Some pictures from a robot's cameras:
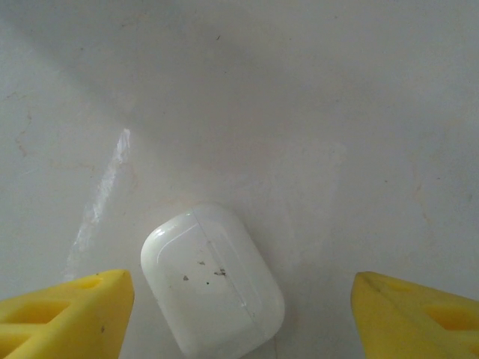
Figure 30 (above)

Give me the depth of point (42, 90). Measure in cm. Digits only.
15.2
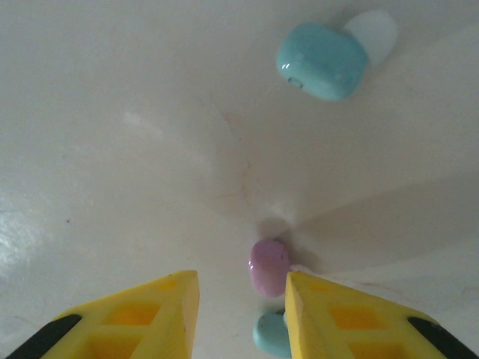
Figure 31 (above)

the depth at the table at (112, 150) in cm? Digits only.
10.8
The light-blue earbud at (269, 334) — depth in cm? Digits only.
12.0
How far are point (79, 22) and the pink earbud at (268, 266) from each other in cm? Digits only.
10.0
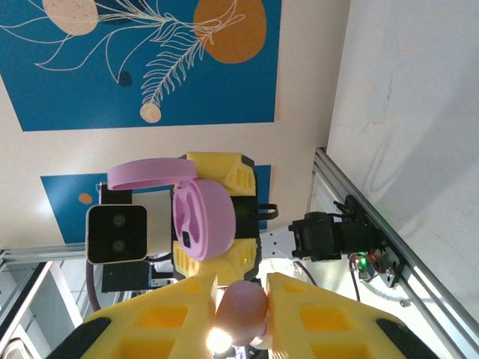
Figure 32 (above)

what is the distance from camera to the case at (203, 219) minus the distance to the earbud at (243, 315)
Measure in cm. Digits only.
4.5
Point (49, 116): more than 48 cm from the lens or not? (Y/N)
Y
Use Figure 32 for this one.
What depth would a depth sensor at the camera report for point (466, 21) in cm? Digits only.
33.4
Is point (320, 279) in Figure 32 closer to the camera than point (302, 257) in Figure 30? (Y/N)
N
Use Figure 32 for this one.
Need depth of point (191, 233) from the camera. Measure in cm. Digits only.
14.3
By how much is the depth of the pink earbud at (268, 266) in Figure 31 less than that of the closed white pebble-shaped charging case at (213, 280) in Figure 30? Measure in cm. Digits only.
2.4
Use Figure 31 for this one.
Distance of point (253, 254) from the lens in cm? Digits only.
10.7
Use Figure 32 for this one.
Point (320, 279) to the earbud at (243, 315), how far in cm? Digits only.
83.4
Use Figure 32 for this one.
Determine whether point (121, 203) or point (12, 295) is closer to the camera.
point (121, 203)
